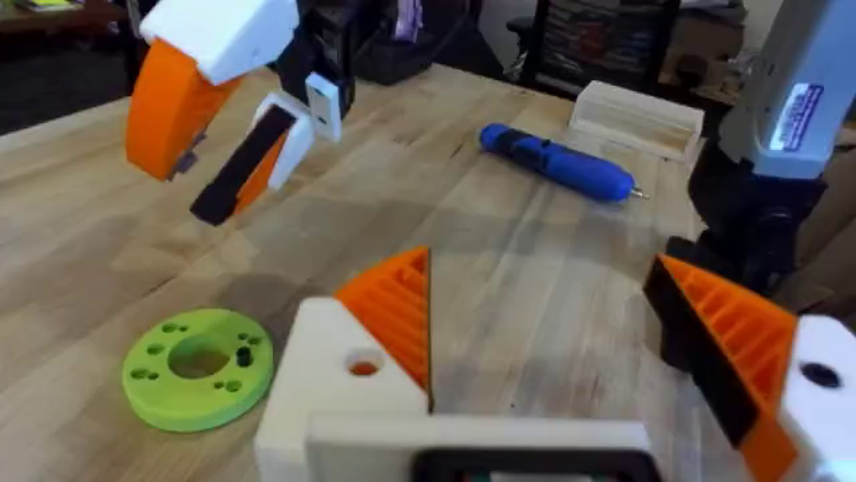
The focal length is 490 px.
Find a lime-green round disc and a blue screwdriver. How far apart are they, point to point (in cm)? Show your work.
Lime-green round disc: pixel (199, 368), depth ≈ 31.8 cm
Blue screwdriver: pixel (558, 161), depth ≈ 59.1 cm
Gap across the image ≈ 35.9 cm
Depth gap = 59.1 - 31.8 = 27.3 cm
Straight-line distance = √(gap across the image² + depth gap²) = √(35.9² + 27.3²) = 45.1 cm
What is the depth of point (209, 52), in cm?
19.0
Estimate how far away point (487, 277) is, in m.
0.443
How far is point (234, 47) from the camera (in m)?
0.198
